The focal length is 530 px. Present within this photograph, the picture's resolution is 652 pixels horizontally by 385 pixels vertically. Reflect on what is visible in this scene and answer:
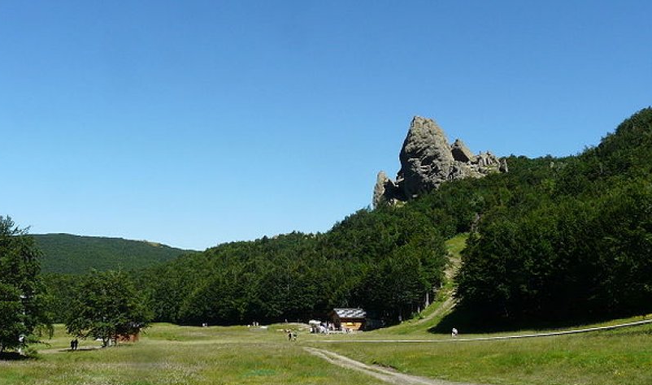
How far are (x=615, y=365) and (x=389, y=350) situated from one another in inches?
1203

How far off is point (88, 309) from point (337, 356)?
143ft

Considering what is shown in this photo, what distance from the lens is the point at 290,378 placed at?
37.2m

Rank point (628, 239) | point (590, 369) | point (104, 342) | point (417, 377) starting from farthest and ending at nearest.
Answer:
point (104, 342)
point (628, 239)
point (417, 377)
point (590, 369)

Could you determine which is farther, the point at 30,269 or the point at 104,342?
the point at 104,342

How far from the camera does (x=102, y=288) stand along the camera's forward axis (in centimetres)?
8172

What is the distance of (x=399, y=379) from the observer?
36525mm

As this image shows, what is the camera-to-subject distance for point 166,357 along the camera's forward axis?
5475 centimetres

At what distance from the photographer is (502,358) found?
40406 millimetres

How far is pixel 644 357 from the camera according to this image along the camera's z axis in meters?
30.7

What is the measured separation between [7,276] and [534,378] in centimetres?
4983

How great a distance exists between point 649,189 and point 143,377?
55.3m

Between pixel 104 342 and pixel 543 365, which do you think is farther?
pixel 104 342

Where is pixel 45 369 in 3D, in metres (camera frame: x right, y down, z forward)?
(-20.95, 13.21, 40.96)

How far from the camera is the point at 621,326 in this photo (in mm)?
58282

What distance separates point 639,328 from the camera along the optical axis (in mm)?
51445

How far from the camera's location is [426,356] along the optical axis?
157 ft

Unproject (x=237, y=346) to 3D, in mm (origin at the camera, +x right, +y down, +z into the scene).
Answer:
(-12277, 21526, 75459)

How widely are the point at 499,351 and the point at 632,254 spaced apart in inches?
913

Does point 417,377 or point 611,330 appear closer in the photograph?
point 417,377

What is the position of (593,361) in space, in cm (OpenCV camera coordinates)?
(1677, 1057, 3285)

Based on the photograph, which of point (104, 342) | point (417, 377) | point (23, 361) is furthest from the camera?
point (104, 342)

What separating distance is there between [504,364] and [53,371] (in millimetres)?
32760
